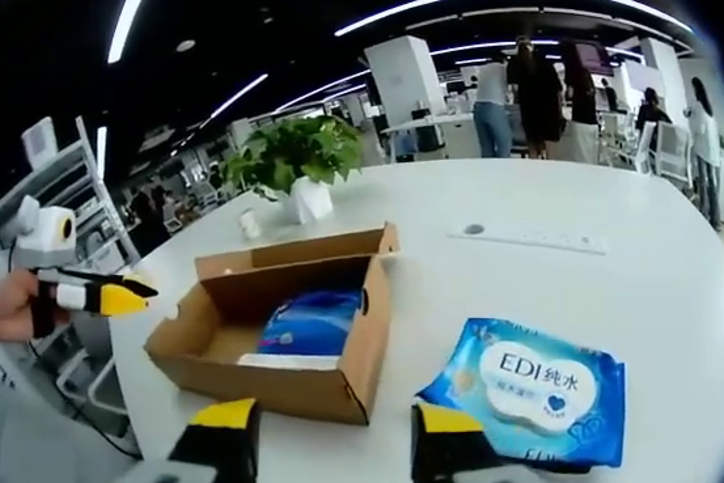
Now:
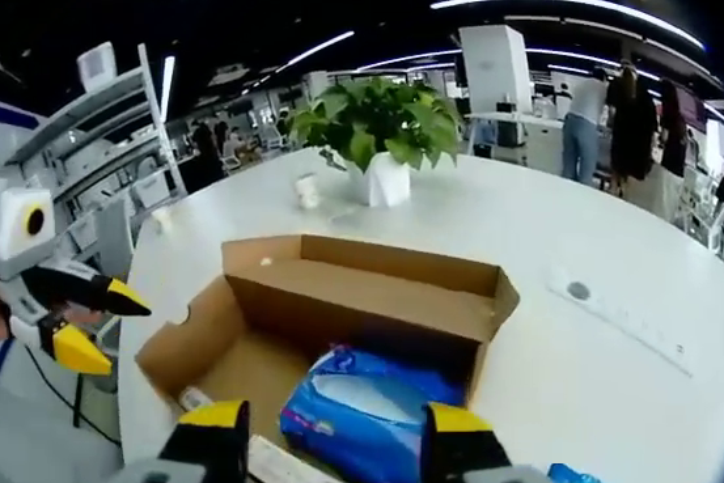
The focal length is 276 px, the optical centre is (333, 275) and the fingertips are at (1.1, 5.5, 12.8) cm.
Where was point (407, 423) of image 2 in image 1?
[338, 314]
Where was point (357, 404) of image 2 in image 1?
[303, 315]
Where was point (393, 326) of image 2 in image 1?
[318, 271]
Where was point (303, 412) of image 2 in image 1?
[270, 336]
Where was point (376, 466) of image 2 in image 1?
[326, 349]
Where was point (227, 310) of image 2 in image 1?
[206, 308]
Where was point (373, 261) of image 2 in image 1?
[306, 251]
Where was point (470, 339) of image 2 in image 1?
[363, 257]
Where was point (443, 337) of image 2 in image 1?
[345, 262]
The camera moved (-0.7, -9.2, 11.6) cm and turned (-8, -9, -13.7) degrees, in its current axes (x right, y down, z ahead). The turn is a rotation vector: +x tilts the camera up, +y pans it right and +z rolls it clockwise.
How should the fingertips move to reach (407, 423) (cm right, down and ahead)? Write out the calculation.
Same point in image 1: (338, 314)
Lens distortion: too large to triangulate
Estimated depth ≈ 16.1 cm
Right of the camera ≈ 5.0 cm
Down from the camera ≈ 9.9 cm
From the fingertips = (right, down, depth) − fingertips = (5.0, 9.9, 16.1) − (1.1, 5.5, 12.8) = (3.9, 4.4, 3.3) cm
Is that point where the fingertips would close? no
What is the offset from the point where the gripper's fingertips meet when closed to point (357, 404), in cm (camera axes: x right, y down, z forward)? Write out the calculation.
Same point in image 1: (303, 315)
Lens distortion: too large to triangulate
Estimated depth ≈ 18.2 cm
Right of the camera ≈ 1.7 cm
Down from the camera ≈ 9.2 cm
From the fingertips = (right, down, depth) − fingertips = (1.7, 9.2, 18.2) − (1.1, 5.5, 12.8) = (0.6, 3.7, 5.4) cm
Is that point where the fingertips would close? no
